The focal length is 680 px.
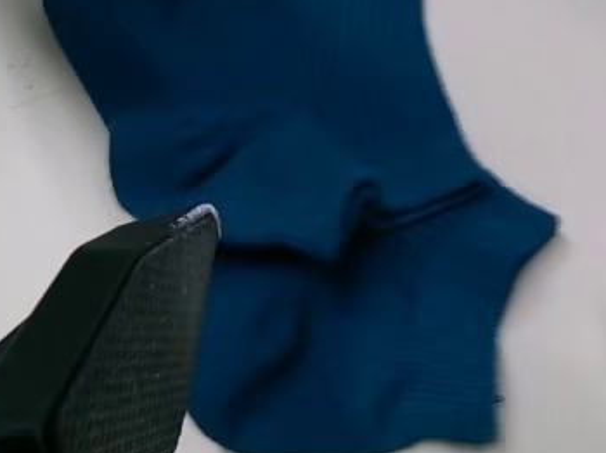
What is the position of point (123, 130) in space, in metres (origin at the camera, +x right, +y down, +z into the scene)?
(-0.050, -0.027, 0.196)

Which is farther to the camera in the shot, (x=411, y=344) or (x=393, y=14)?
(x=393, y=14)

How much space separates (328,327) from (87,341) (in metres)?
0.10

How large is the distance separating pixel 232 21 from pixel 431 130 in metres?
0.07

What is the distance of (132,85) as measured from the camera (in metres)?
0.21

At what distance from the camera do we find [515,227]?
6.62 inches

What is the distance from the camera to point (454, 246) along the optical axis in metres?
0.17

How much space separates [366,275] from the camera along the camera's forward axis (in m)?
0.17

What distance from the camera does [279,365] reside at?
0.508ft

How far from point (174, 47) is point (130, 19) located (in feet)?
0.07

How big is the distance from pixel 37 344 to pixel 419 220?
0.12 m

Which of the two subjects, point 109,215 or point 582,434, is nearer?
point 582,434

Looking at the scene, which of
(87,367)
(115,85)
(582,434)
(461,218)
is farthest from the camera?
(115,85)

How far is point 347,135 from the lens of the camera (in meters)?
0.19

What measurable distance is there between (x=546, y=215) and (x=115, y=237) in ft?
0.39

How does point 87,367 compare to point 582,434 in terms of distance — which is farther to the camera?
point 582,434

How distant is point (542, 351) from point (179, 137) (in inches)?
4.33

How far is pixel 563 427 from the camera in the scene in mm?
143

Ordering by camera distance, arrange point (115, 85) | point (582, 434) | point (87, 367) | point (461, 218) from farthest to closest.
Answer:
1. point (115, 85)
2. point (461, 218)
3. point (582, 434)
4. point (87, 367)

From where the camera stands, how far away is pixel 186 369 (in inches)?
3.67

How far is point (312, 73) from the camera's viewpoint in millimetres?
197

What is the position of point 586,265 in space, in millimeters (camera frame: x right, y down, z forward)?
(69, 10, 161)

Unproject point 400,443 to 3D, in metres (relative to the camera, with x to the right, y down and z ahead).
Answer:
(0.021, 0.046, 0.147)
